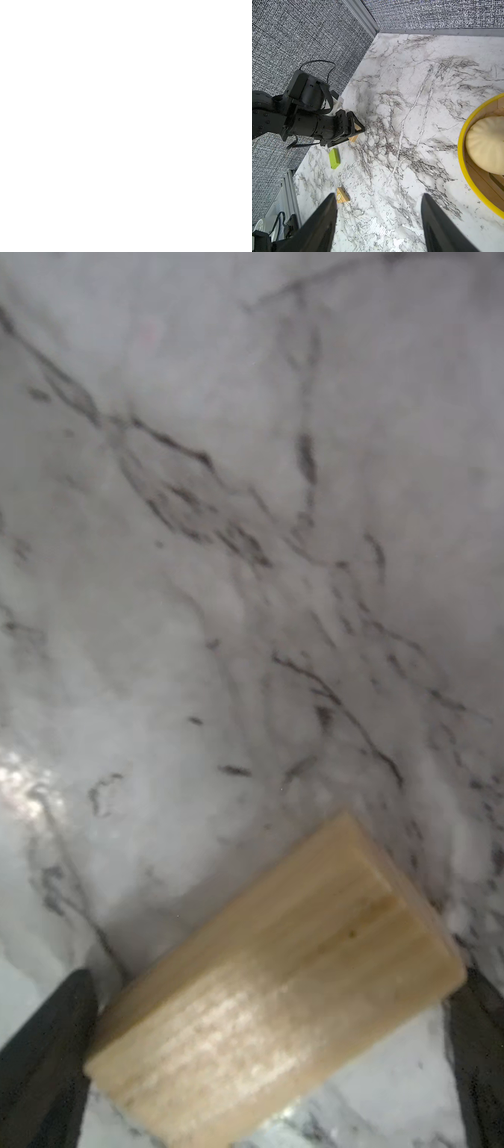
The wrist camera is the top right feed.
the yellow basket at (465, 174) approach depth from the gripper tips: 8.0 cm
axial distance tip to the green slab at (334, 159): 30.4 cm
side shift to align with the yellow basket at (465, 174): 12.1 cm to the right
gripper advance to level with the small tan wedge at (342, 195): 20.1 cm
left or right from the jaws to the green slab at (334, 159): left
